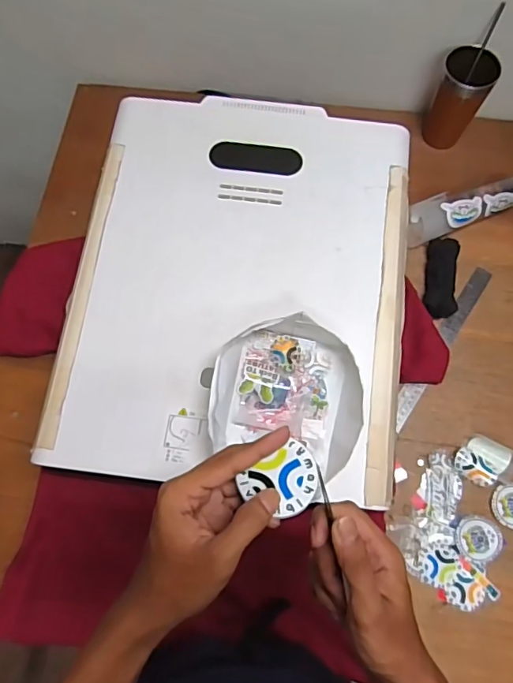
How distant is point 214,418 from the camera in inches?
20.19

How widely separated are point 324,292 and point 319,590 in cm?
33.5

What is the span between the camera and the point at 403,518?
0.69 m

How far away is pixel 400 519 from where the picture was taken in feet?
2.26

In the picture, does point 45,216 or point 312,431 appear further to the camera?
point 45,216

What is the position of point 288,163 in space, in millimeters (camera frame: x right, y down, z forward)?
(42, -236, 661)

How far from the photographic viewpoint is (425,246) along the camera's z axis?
0.81 meters

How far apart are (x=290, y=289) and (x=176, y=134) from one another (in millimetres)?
273

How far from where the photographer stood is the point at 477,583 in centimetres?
66.3

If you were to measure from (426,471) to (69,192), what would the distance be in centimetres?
72.7

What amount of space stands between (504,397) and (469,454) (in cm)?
10.9

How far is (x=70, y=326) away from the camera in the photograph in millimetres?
601

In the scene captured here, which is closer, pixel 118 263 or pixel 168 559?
pixel 168 559

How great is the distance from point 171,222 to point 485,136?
591mm

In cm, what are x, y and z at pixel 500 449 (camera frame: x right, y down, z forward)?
(34.6, 15.4, 70.5)

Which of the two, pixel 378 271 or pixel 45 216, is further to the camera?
pixel 45 216

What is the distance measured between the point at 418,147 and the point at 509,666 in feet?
2.63

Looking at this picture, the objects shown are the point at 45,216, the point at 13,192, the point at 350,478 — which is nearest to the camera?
the point at 350,478

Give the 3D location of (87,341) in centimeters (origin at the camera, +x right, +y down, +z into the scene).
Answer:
(-20.2, 0.0, 59.7)

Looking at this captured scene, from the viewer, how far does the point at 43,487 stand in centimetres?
63.1

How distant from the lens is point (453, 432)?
72.5 centimetres

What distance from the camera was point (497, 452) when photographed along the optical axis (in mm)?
706

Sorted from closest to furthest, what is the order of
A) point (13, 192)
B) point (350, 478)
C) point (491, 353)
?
point (350, 478) → point (491, 353) → point (13, 192)
